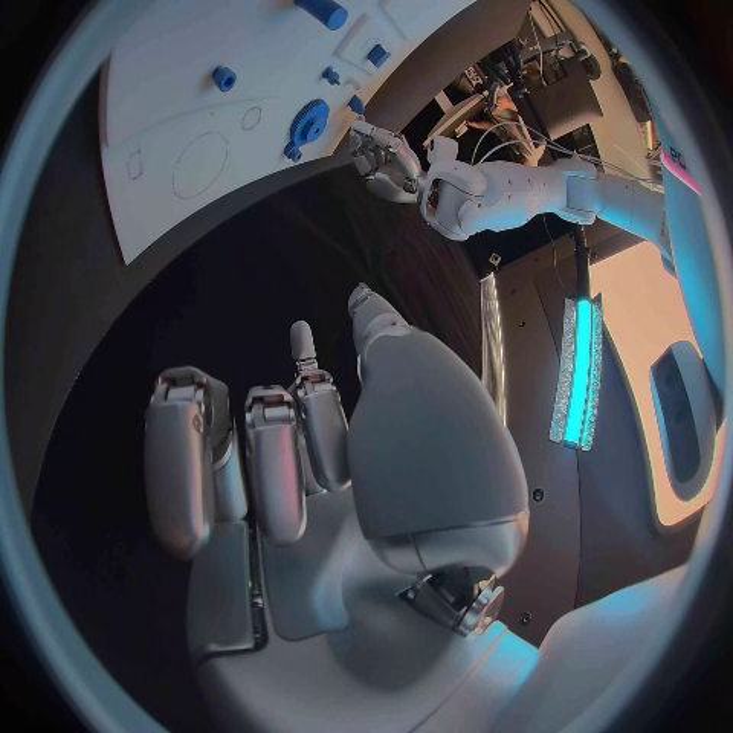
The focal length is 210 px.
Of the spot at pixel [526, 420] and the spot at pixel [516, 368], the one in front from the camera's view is the spot at pixel [526, 420].
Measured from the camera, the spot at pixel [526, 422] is 1.32 metres away.
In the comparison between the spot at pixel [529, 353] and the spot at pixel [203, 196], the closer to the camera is the spot at pixel [203, 196].
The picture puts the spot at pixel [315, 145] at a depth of 0.28 metres.
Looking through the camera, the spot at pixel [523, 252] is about 2.28 metres away.
